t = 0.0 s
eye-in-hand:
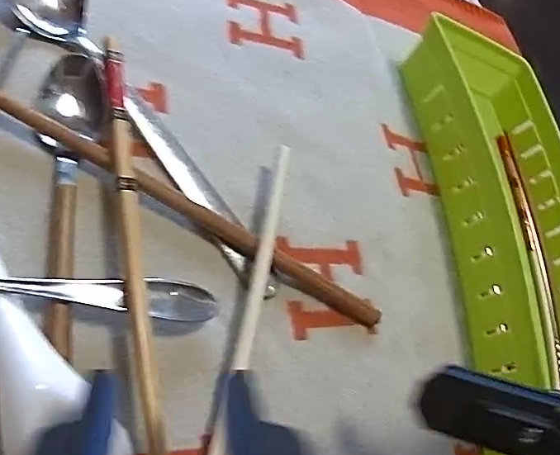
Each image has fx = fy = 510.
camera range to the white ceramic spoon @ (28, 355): 0.13 metres.
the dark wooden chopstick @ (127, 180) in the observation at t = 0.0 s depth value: 0.17 metres.
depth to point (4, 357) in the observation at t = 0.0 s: 0.13 metres.
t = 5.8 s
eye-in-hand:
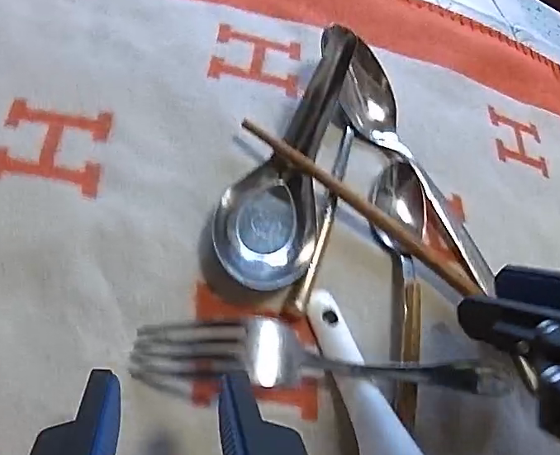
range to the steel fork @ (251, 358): 0.17 metres.
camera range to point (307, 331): 0.18 metres.
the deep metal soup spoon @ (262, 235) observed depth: 0.19 metres.
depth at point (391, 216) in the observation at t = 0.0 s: 0.25 metres.
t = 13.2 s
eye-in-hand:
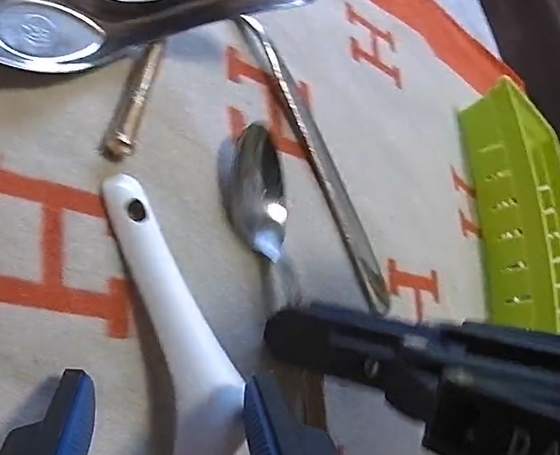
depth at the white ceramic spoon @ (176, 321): 0.13 metres.
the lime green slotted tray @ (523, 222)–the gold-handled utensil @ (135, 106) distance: 0.24 metres.
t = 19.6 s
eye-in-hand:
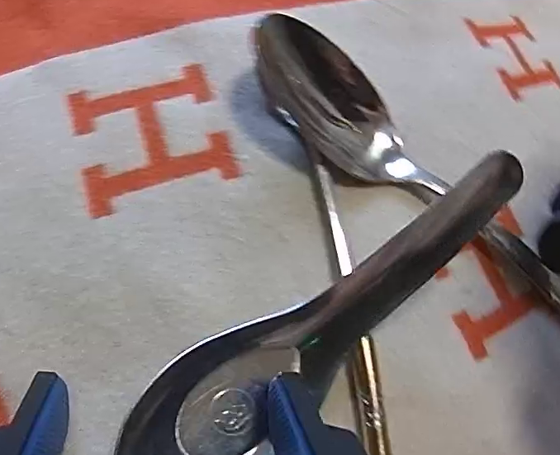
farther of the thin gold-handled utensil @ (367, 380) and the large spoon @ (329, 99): The large spoon.
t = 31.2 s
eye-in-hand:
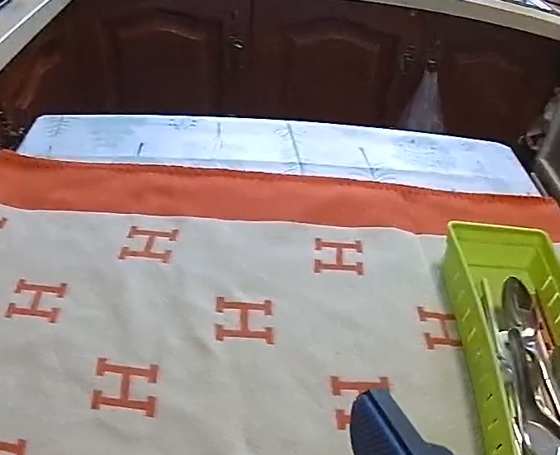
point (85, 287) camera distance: 0.39 metres.
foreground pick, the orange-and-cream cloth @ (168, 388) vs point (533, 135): The orange-and-cream cloth @ (168, 388).
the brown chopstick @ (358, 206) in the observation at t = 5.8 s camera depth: 0.21 metres.
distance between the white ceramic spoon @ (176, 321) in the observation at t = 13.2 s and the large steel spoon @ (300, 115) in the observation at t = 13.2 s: 0.11 metres.
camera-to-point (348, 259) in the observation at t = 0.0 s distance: 0.23 metres.
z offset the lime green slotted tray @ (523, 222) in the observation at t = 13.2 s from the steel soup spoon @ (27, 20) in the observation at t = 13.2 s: 0.17 metres.
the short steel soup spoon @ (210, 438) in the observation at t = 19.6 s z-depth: 0.11 metres.
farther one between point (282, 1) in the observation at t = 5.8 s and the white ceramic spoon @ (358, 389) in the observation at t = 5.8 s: Point (282, 1) in the observation at t = 5.8 s.
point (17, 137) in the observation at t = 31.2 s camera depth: 0.69 metres.
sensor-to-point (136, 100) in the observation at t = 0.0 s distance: 0.20 metres.
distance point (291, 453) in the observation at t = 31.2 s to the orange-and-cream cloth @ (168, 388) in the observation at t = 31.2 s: 0.10 metres.
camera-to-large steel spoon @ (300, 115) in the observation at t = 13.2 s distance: 0.20 metres.
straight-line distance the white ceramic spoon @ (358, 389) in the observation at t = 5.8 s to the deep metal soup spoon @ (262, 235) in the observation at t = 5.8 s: 0.07 metres.
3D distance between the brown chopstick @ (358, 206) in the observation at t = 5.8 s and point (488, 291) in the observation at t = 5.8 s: 0.08 metres.
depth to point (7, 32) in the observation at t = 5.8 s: 0.21 metres.
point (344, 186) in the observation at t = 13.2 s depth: 0.21 metres.
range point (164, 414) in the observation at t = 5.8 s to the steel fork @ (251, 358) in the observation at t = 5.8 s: 0.03 metres.
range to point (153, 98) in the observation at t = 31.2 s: 1.03 metres.
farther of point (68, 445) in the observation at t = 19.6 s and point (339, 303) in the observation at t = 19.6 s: Point (339, 303) in the observation at t = 19.6 s.
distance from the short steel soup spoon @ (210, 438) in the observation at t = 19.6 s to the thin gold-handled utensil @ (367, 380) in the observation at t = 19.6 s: 0.04 metres.
